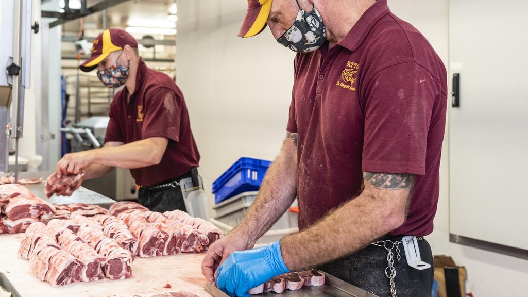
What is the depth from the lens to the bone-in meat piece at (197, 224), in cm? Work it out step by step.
Opposite edges: (169, 211), (212, 243)
Physical size parallel to the image plane ≈ 25.5 cm
Size in pixels = √((212 - 169)² + (243 - 211)²) = 54 px
Focal length ≈ 580 px
Distance = focal length · physical size / size in pixels = 580 · 25.5 / 54 = 273.9 cm
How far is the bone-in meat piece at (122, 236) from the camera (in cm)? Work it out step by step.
Opposite edges: (102, 223), (137, 250)
Physical size parallel to the image plane ≈ 19.4 cm
Size in pixels = √((137 - 102)² + (250 - 223)²) = 44 px
Distance = focal length · physical size / size in pixels = 580 · 19.4 / 44 = 255.7 cm
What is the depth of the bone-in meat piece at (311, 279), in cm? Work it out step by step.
Opposite edges: (300, 276), (325, 276)
Physical size parallel to the image plane ≈ 9.0 cm
Size in pixels = 325 - 300 = 25 px
Distance = focal length · physical size / size in pixels = 580 · 9.0 / 25 = 208.8 cm
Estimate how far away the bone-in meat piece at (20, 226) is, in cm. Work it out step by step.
Opposite edges: (3, 223), (39, 221)
Physical size parallel to the image plane ≈ 18.5 cm
Size in pixels = √((39 - 3)² + (223 - 221)²) = 36 px
Distance = focal length · physical size / size in pixels = 580 · 18.5 / 36 = 298.1 cm
